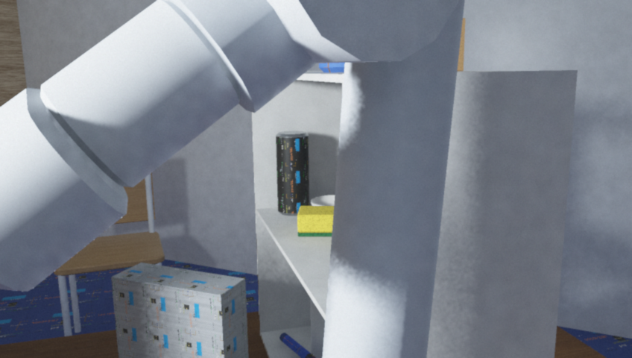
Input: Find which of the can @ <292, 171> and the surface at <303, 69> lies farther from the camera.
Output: the can @ <292, 171>
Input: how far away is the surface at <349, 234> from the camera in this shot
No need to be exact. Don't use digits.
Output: thirty-five centimetres
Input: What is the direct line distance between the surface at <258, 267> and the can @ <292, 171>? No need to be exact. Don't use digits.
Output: twenty centimetres
